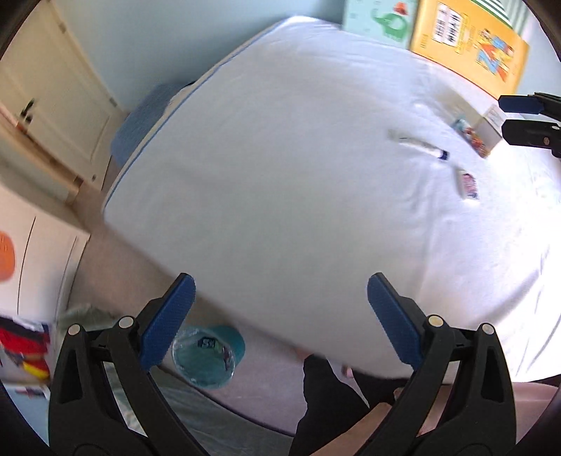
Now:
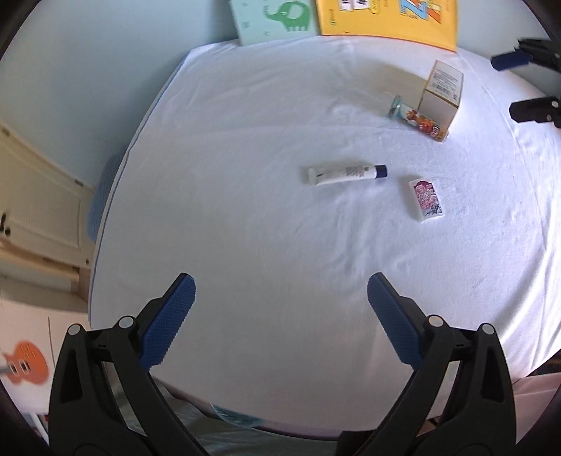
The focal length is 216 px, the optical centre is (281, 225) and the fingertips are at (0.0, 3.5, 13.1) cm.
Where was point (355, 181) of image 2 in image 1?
[426, 153]
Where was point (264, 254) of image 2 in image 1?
[349, 175]
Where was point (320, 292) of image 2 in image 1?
[390, 218]
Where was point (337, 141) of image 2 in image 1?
[415, 124]
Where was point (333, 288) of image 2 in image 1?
[400, 219]
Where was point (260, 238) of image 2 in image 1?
[349, 162]
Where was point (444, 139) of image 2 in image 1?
[486, 156]
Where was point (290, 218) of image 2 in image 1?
[374, 158]
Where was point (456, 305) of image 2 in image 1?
[479, 274]
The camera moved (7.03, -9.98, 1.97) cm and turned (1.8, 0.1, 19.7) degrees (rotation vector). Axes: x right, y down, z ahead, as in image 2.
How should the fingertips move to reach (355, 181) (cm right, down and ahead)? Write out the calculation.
Same point in image 1: (426, 153)
Lens distortion: too large to triangulate
Depth by eye ≈ 20.9 cm
Right of the camera ≈ 7.6 cm
Down from the camera ≈ -4.5 cm
From the fingertips = (right, down, depth) - fingertips = (7.6, -4.5, 20.9) - (0.0, 3.5, 13.1) = (7.6, -8.0, 7.8) cm
If I closed now, would that point be between the fingertips? no
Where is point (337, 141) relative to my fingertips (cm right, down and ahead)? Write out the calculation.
Same point in image 1: (415, 124)
Lens distortion: too large to triangulate
Depth by eye ≈ 23.6 cm
Right of the camera ≈ 6.6 cm
Down from the camera ≈ -9.9 cm
From the fingertips = (right, down, depth) - fingertips = (6.6, -9.9, 23.6) - (0.0, 3.5, 13.1) = (6.6, -13.4, 10.5) cm
If I closed now, would that point be between the fingertips? no
